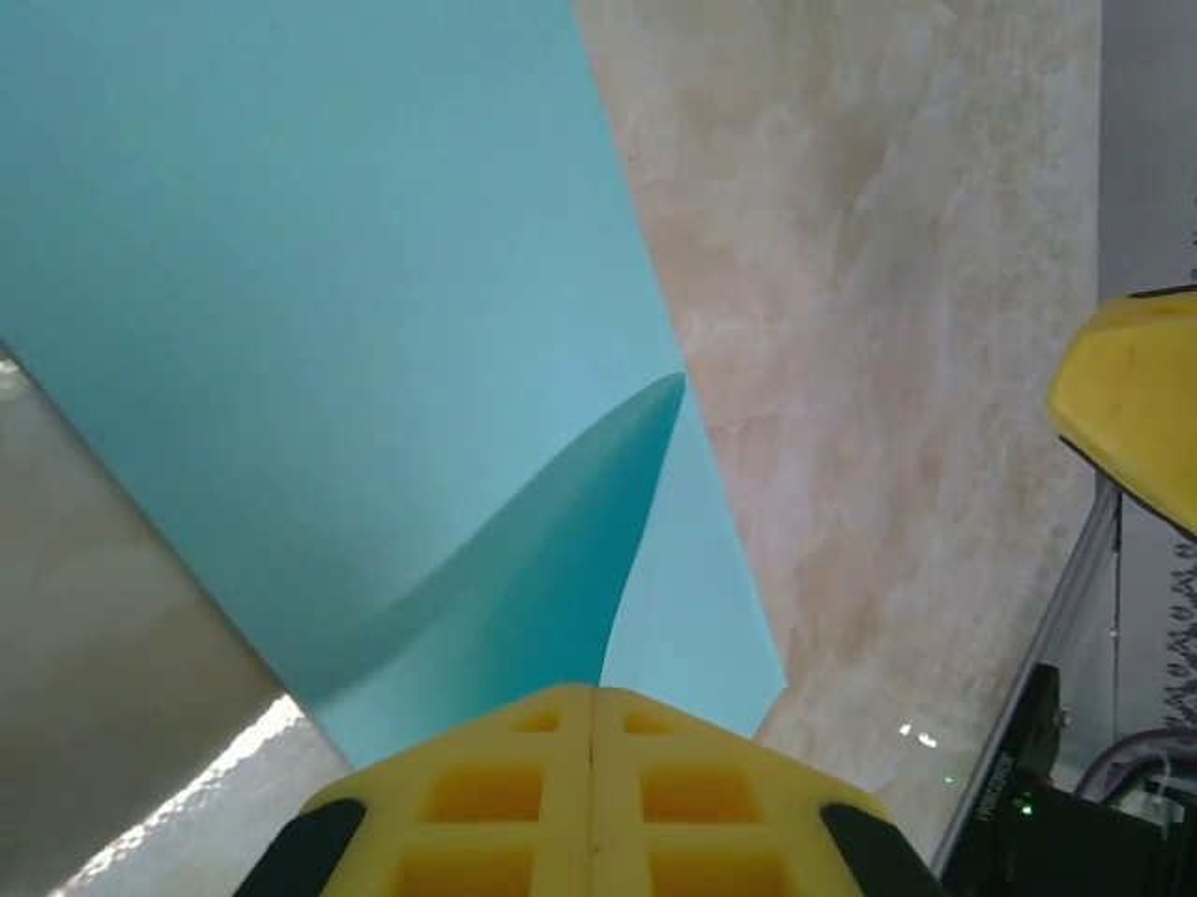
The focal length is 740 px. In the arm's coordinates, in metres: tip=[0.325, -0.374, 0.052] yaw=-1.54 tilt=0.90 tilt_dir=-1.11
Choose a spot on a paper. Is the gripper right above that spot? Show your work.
Paper: at (330, 284)
Spot straight below the gripper: (435, 655)
Offset right in the picture ≈ -0.015 m
Offset up in the picture ≈ 0.056 m
Picture right, in the arm's axes = (cos(yaw), sin(yaw)) = (cos(-1.54), sin(-1.54)) = (0.031, -1.000)
Picture up, in the arm's axes = (-sin(yaw), cos(yaw)) = (1.000, 0.031)
Move = offset right * picture right + offset up * picture up = -0.015 * (0.031, -1.000) + 0.056 * (1.000, 0.031) = (0.056, 0.017) m
New position = tip + move = (0.325, -0.374) + (0.056, 0.017) = (0.381, -0.357) m
Length of the move = sqrt(0.056^2 + 0.017^2) = 0.059 m
Lined up (within 0.02 m)? 0.059 >= 0.02, so no
